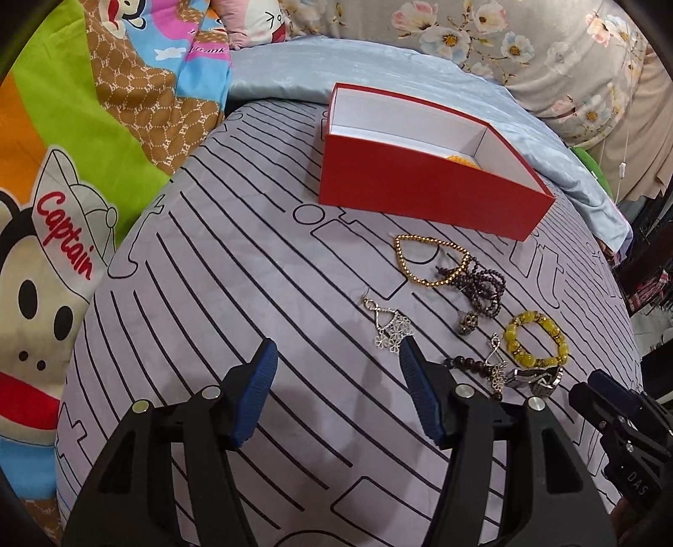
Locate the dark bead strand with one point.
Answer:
(483, 285)

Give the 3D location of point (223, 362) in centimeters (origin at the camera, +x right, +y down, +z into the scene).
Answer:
(-6.4, 5.1, 13.2)

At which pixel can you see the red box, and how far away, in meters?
(420, 184), 0.189 meters

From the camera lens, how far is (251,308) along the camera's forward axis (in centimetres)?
15.3

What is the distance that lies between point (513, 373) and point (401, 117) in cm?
32.5

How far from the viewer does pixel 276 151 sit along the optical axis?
25.3cm

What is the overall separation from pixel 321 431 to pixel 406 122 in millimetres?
360

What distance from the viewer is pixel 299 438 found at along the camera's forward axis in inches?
4.58

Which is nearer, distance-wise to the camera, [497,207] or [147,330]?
[147,330]

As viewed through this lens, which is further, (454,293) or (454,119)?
(454,119)

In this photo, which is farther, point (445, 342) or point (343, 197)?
point (343, 197)

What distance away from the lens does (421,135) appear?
0.32m

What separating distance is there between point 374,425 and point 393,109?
1.145 feet

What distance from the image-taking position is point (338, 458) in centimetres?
11.2

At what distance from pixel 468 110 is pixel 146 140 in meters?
0.57

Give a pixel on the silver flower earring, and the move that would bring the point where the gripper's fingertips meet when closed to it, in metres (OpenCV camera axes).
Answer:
(388,326), offset (0.034, -0.001, 0.030)

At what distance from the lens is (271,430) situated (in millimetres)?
116

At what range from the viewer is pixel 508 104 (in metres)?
0.72

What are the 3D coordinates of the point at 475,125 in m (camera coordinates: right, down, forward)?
(0.201, -0.214, 0.289)

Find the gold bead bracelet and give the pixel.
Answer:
(431, 261)

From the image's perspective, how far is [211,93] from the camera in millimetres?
297
